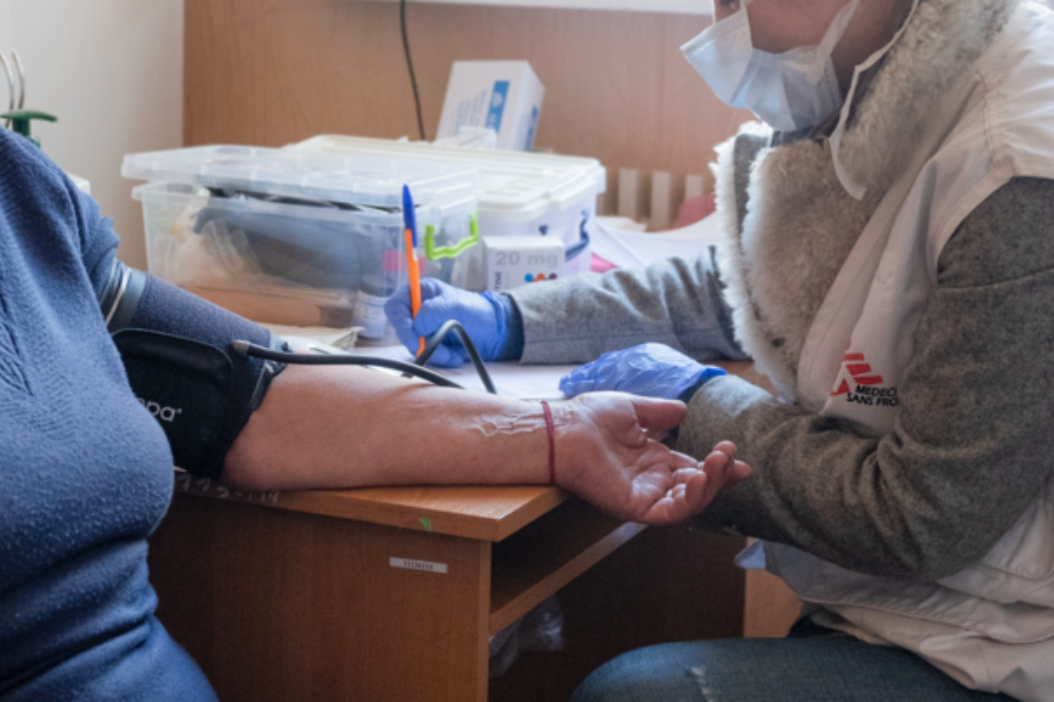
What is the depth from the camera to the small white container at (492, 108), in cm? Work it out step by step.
Edge pixels: (443, 103), (542, 103)
Real span across the line of sight: about 16.1 cm
Span in pixels = 542 - 443 = 99 px
Focal length: about 1480 px
Distance = focal length * real span / span in pixels = 1480 * 16.1 / 99 = 240.7 cm
